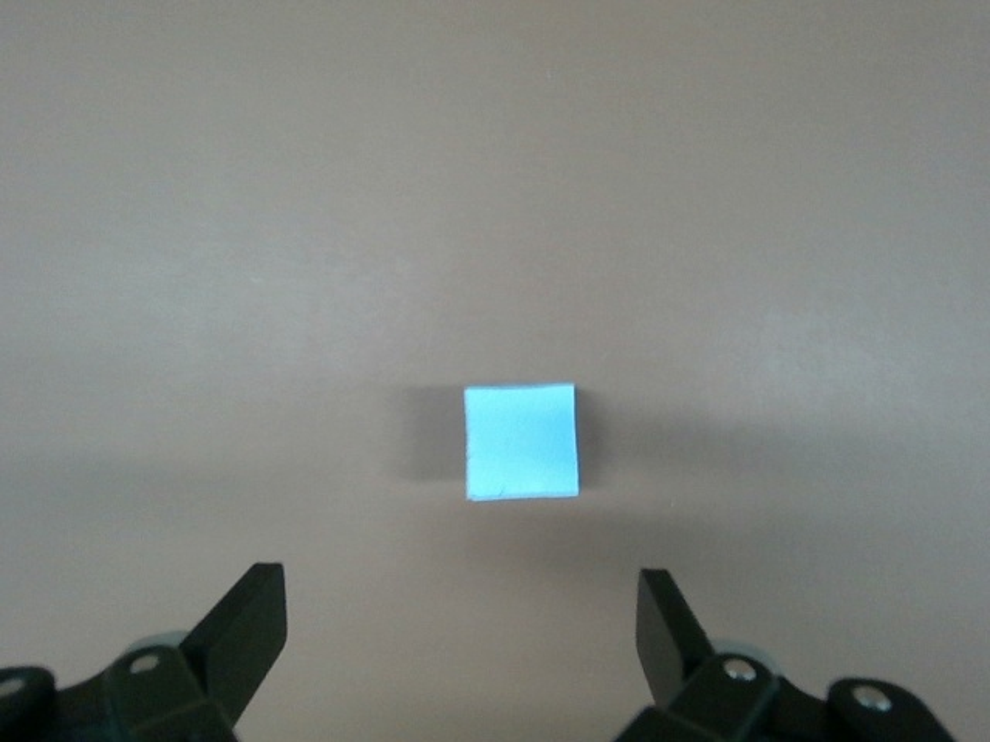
Q1. how wide the blue block seen at (520, 425) is? Roughly is fine.
A1. 2 inches.

Q2. what depth is the blue block seen at (520, 425) at
Roughly is fine.
A2. 12 inches.

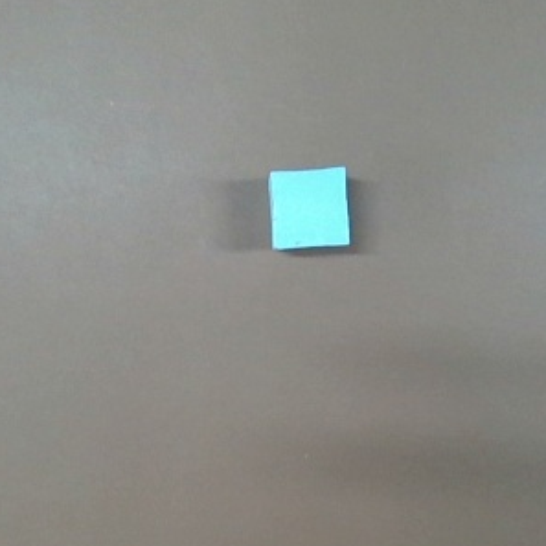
Q3. what depth is the blue block seen at (309, 201) at
Roughly is fine.
A3. 22 inches.

